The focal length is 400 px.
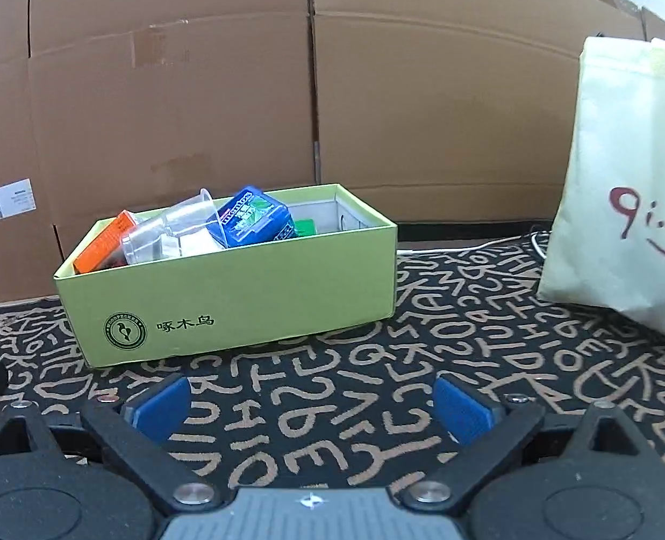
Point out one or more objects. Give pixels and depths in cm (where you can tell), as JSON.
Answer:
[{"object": "cream tote bag", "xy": [655, 201]}, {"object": "green cardboard box", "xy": [257, 298], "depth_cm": 26.2}, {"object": "clear plastic cup", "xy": [171, 231]}, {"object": "orange packet", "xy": [104, 244], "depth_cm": 27.7}, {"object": "white cable", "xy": [502, 240]}, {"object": "brown cardboard wall", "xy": [263, 78], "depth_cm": 39.7}]

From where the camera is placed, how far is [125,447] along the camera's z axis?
0.063m

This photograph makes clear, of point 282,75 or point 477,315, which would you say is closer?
point 477,315

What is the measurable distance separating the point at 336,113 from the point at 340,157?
0.052m

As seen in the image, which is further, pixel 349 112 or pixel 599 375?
pixel 349 112

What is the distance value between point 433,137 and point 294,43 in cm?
20.2

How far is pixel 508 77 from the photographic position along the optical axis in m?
0.457

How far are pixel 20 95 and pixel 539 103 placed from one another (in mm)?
666

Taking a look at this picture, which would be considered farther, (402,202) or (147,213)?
(402,202)

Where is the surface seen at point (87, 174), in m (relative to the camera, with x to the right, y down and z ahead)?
(-0.272, -0.110, 0.380)

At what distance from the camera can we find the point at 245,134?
41.6cm

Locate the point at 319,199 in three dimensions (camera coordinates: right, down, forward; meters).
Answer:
(-0.013, -0.072, 0.405)

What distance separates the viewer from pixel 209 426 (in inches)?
8.89

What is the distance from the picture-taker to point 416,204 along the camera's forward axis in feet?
1.629

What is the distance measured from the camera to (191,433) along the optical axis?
0.218 meters

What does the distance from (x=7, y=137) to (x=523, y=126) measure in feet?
2.164

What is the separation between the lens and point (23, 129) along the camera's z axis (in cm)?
33.5

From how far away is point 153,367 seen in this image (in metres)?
0.272
